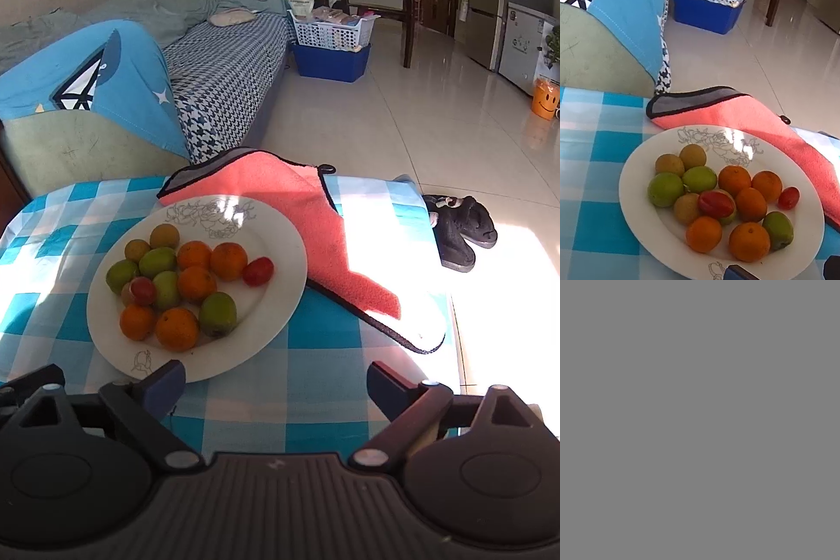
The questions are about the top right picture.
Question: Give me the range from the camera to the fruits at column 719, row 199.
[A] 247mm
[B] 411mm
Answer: A

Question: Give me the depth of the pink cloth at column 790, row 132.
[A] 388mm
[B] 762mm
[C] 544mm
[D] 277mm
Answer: A

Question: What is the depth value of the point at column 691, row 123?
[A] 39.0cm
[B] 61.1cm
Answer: A

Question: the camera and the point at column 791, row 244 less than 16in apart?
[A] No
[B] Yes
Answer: B

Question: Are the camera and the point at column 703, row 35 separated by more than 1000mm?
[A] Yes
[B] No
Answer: A

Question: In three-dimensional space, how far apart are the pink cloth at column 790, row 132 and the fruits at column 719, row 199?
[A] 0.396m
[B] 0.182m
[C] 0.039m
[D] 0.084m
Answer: B

